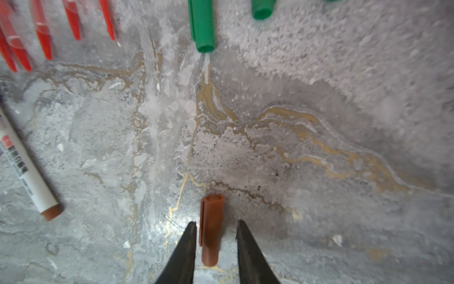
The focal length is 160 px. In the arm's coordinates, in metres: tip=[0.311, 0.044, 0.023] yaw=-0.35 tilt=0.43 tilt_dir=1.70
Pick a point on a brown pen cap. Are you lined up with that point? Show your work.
Brown pen cap: pixel (211, 205)
Spot straight below the gripper: (214, 229)
Error right in the picture: about -0.002 m
Error up in the picture: about 0.014 m
Picture right, in the arm's axes = (cos(yaw), sin(yaw)) = (cos(-0.35), sin(-0.35)) = (0.939, -0.343)
Picture up, in the arm's axes = (-sin(yaw), cos(yaw)) = (0.343, 0.939)
Move = error right * picture right + error up * picture up = -0.002 * (0.939, -0.343) + 0.014 * (0.343, 0.939) = (0.003, 0.014) m
Goal = tip + move = (0.311, 0.044) + (0.003, 0.014) = (0.314, 0.058) m
Length of the move = sqrt(0.003^2 + 0.014^2) = 0.014 m
Lined up (within 0.02 m)? 0.014 < 0.02, so yes
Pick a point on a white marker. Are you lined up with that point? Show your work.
White marker: pixel (40, 193)
Spot straight below the gripper: (214, 229)
Error right in the picture: about -0.134 m
Error up in the picture: about 0.011 m
Picture right, in the arm's axes = (cos(yaw), sin(yaw)) = (cos(-0.35), sin(-0.35)) = (0.939, -0.343)
Picture up, in the arm's axes = (-sin(yaw), cos(yaw)) = (0.343, 0.939)
Move = error right * picture right + error up * picture up = -0.134 * (0.939, -0.343) + 0.011 * (0.343, 0.939) = (-0.122, 0.056) m
Goal = tip + move = (0.311, 0.044) + (-0.122, 0.056) = (0.189, 0.100) m
Length of the move = sqrt((-0.122)^2 + 0.056^2) = 0.134 m
Lined up (within 0.02 m)? 0.134 >= 0.02, so no
